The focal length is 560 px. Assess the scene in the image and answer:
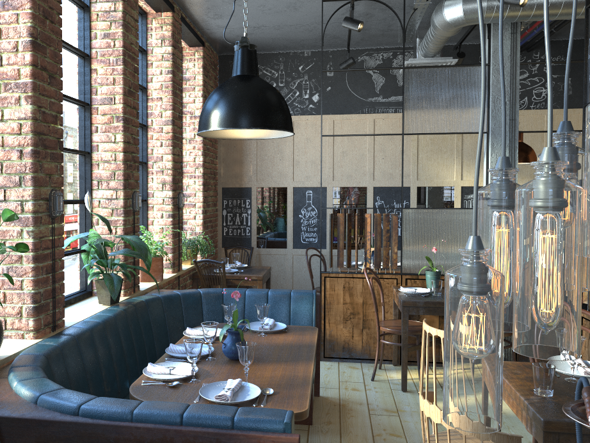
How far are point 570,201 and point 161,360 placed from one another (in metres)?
2.57

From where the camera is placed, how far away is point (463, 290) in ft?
2.62

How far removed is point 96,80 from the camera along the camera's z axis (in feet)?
12.6

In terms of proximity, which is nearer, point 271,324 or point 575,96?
point 271,324

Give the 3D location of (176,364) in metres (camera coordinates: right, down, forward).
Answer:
(-0.60, 0.73, 2.83)

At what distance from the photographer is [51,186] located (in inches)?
111

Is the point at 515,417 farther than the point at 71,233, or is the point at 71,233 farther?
the point at 515,417

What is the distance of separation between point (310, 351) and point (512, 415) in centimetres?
181

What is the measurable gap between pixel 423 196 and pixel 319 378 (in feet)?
10.7

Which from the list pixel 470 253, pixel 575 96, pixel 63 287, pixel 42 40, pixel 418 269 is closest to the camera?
pixel 470 253

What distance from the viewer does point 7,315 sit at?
2694mm

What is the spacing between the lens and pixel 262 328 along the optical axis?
353 cm

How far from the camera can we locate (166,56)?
5.03 meters

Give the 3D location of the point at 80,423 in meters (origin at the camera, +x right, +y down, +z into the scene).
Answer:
(-0.70, 0.67, 1.81)

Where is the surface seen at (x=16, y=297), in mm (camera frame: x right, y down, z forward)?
(-1384, 379, 2686)

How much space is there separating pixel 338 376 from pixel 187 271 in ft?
5.96

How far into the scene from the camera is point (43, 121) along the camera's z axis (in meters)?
2.74

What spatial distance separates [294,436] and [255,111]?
5.22ft

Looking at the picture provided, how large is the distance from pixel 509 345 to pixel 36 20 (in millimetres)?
4116

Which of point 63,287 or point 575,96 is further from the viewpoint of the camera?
point 575,96

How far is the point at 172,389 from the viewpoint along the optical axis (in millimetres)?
2509

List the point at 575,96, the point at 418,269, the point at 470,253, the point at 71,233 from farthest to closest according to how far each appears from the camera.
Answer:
the point at 575,96
the point at 418,269
the point at 71,233
the point at 470,253

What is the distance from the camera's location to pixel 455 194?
271 inches
